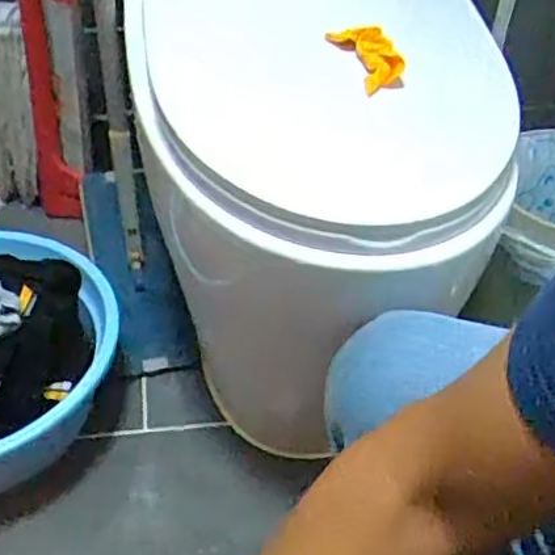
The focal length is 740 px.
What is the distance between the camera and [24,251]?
3.191 ft

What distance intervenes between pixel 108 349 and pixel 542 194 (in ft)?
2.045

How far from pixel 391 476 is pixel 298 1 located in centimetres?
72.8

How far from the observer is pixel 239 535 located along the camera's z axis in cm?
84.3

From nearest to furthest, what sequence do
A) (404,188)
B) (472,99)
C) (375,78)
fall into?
(375,78), (472,99), (404,188)

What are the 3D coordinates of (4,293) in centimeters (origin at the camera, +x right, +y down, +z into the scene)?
(-30.7, 1.8, 83.1)

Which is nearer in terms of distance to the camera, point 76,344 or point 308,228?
point 308,228

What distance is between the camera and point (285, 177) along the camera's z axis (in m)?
1.296

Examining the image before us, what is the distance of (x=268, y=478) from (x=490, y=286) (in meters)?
0.353

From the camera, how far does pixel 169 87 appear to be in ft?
3.546

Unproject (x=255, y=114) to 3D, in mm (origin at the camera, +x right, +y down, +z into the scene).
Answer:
(-35, -257, 1166)

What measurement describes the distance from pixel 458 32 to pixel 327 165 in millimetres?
312

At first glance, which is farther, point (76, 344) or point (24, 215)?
point (24, 215)

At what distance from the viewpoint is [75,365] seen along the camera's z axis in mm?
879

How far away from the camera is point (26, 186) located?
51.05 inches

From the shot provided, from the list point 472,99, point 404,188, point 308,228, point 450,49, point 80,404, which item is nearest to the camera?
point 308,228

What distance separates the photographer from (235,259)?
69.6cm

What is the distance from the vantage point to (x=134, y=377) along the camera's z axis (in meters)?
1.014

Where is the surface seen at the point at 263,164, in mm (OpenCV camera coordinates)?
(-25, -193, 1261)

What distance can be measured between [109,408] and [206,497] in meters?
0.199

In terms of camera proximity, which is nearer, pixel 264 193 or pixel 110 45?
pixel 110 45

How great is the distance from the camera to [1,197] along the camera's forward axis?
4.367 ft

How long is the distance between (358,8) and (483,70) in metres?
0.313
